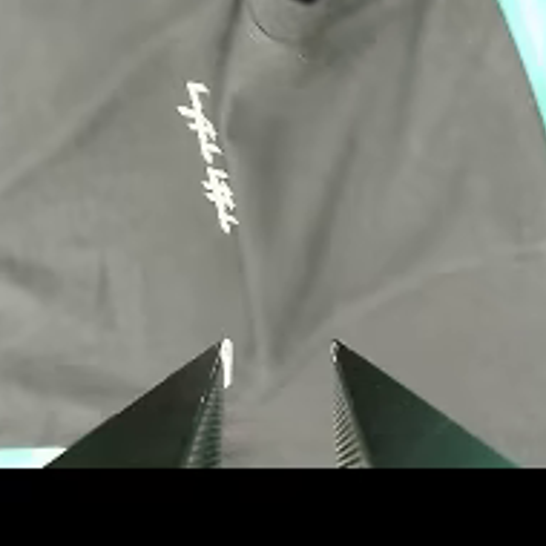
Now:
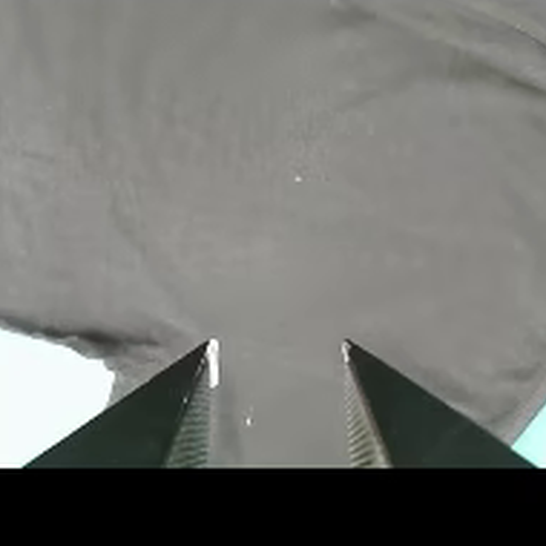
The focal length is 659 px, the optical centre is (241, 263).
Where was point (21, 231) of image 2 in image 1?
out of view
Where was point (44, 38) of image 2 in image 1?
out of view
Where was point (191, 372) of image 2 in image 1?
on the gripper
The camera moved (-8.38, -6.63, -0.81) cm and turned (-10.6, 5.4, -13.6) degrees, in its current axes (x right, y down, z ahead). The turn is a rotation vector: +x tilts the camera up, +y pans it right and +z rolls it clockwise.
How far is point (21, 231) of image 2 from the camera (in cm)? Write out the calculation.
Same point in image 1: out of view, so can't triangulate
Depth by eye ≈ 43.4 cm
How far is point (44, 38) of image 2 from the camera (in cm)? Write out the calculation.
Same point in image 1: out of view, so can't triangulate
Depth by eye ≈ 39.0 cm
